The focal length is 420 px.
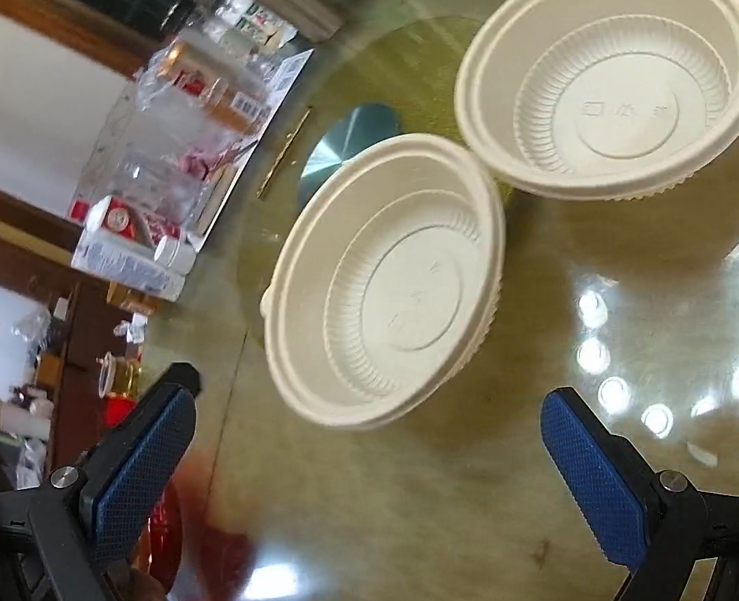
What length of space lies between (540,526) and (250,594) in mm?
266

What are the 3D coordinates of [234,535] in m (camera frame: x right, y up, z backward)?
(-0.122, -0.217, -0.329)

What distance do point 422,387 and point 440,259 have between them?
0.093m

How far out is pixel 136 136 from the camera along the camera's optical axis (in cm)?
150.9

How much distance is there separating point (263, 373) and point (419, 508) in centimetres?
20.2

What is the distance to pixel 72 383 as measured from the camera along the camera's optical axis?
3.838ft

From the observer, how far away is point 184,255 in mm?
517

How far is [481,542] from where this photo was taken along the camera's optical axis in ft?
0.610

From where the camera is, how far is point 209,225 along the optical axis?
516 millimetres

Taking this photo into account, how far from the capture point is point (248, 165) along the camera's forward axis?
515 mm

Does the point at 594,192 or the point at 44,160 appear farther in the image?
the point at 44,160

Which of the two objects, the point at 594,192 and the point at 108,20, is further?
the point at 108,20

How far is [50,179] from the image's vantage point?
4.877ft

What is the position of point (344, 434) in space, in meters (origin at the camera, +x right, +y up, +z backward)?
(-0.017, -0.092, -0.277)

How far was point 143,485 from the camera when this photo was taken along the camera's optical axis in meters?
0.077

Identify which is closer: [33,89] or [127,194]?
[127,194]

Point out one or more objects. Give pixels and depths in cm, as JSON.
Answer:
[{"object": "red packet", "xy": [160, 538], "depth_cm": 30.0}]

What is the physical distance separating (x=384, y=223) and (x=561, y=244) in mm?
102
